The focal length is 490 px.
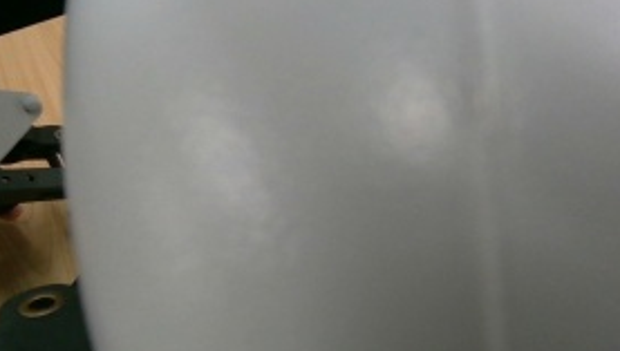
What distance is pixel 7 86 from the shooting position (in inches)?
12.81

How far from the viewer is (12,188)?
199 millimetres

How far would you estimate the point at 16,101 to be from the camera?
0.519ft

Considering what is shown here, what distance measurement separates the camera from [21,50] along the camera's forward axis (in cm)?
34.9

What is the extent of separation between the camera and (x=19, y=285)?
0.777ft

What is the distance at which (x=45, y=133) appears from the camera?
0.22m
